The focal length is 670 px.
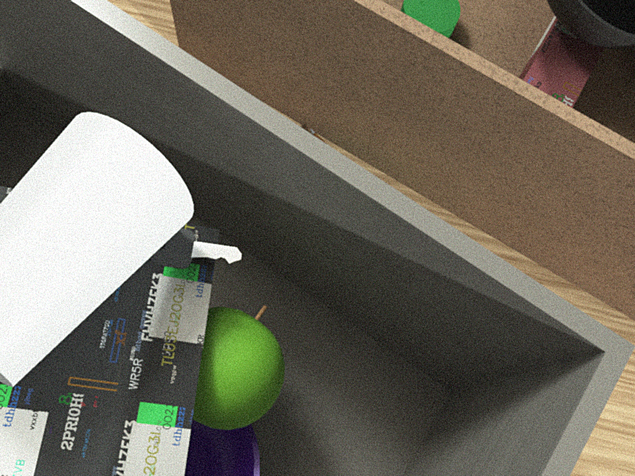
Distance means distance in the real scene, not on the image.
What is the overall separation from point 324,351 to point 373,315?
0.208 ft

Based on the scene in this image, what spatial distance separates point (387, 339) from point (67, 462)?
22.8 centimetres

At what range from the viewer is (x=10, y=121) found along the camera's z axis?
498mm

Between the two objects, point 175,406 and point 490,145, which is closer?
point 175,406

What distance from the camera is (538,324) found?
279mm

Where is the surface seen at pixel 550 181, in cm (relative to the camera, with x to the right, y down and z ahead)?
(14.1, -3.4, 40.3)

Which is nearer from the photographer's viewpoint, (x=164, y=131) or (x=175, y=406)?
(x=175, y=406)

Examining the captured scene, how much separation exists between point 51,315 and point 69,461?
7.1 centimetres

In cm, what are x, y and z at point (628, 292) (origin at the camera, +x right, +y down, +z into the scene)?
(21.8, 3.8, 46.7)

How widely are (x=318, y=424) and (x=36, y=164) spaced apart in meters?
0.261

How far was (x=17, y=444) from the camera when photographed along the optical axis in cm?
28.4

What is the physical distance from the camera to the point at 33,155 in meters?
0.492

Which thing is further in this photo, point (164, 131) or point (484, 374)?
point (484, 374)

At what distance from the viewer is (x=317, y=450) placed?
449 mm

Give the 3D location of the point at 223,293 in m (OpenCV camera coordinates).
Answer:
(-0.067, 0.040, 0.474)

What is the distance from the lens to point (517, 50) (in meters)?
0.556

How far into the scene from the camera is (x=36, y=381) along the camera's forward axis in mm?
297

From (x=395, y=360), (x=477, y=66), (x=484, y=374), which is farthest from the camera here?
(x=395, y=360)

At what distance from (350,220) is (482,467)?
13.1cm

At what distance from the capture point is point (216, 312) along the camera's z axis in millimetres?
358

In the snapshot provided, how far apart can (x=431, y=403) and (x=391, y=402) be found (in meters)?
0.028

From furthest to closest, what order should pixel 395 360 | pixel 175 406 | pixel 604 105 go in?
1. pixel 604 105
2. pixel 395 360
3. pixel 175 406

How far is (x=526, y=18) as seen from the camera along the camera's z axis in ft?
1.856
